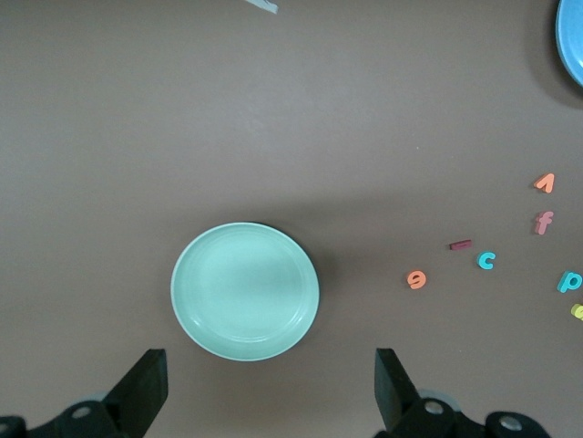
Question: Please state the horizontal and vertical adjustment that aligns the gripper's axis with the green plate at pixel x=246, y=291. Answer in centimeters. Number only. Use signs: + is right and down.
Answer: (-5.7, 6.2)

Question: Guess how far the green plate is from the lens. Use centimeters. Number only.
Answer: 49.2

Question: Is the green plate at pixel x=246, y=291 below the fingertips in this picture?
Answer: no

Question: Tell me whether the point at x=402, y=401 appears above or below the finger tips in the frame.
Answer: below

